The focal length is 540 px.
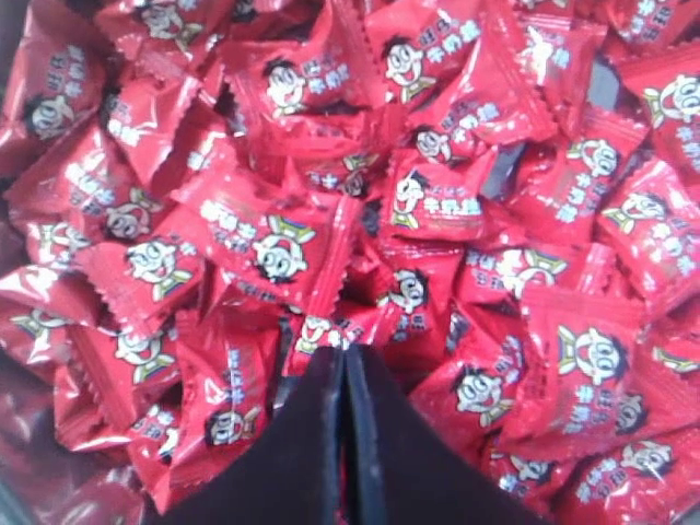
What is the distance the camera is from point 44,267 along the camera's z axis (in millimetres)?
136

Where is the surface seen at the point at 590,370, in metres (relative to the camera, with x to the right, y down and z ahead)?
(0.055, 0.030, 0.123)

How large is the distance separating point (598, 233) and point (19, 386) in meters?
0.154

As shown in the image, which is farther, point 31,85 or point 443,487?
point 31,85

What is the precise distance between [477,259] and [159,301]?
0.083m

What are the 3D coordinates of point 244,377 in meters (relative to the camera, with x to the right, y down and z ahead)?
(-0.027, 0.036, 0.141)

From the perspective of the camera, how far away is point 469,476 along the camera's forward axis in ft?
0.229

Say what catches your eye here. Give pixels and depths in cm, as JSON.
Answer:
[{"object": "red candies", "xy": [261, 241], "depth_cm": 12.4}]

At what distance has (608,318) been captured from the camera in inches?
5.03

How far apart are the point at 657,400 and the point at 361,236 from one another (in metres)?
0.082

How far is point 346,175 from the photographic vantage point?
138 mm

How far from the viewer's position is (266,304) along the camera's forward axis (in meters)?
0.140

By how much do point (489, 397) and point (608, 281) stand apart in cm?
4.1

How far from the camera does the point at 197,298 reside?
14.1cm

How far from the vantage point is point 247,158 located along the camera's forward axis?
14.3 centimetres

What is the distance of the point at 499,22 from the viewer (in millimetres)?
137

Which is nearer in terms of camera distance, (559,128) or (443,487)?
(443,487)

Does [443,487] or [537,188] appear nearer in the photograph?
[443,487]
